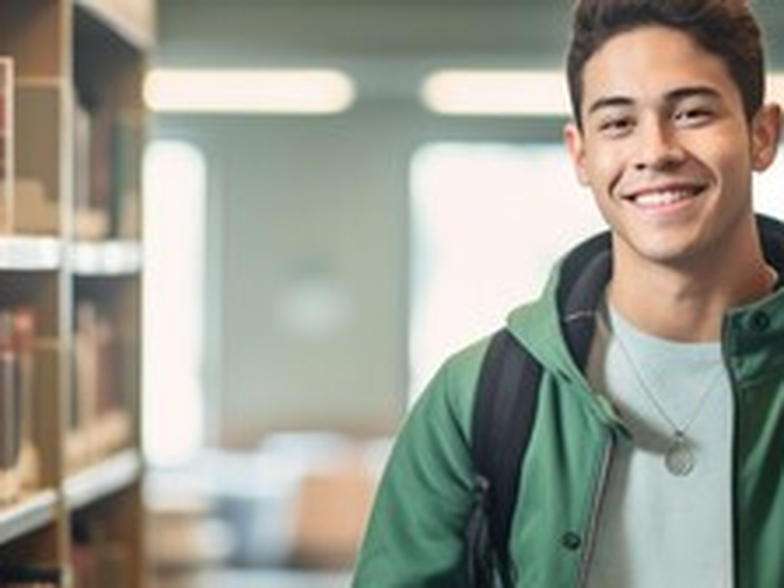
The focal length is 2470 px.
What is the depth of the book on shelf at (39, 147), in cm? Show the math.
Edge pixels: (44, 78), (43, 234)
Physical size ≈ 24.9 cm
Size in the image = √((44 − 43)² + (234 − 78)²) = 156 px
Depth = focal length × physical size / size in the image = 2470 × 24.9 / 156 = 394.2 cm
